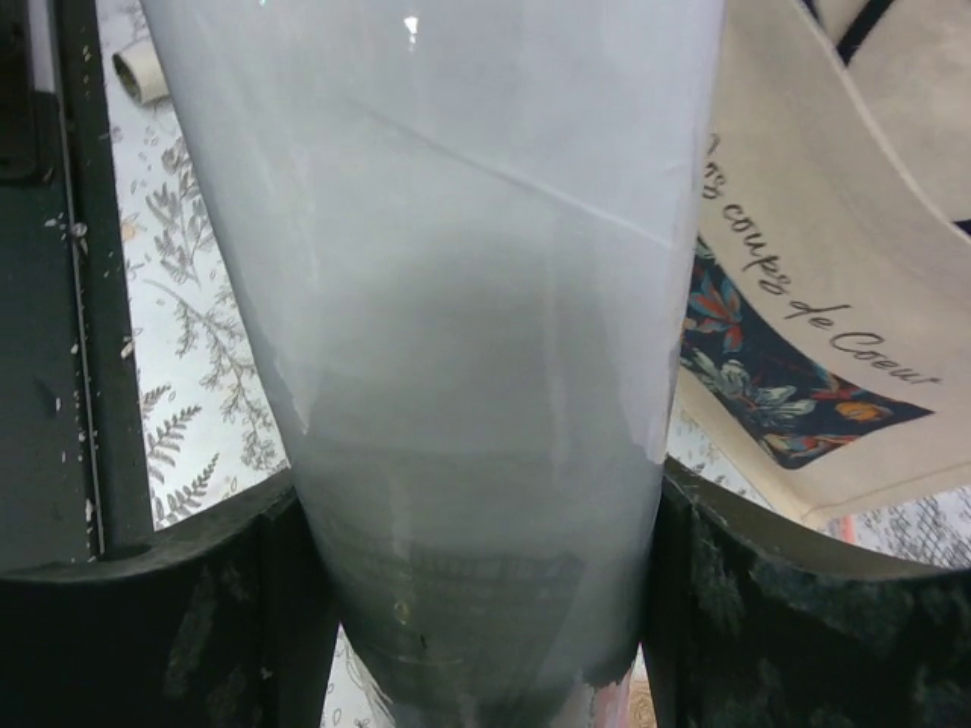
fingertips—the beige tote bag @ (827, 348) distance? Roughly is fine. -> Approximately 22 centimetres.
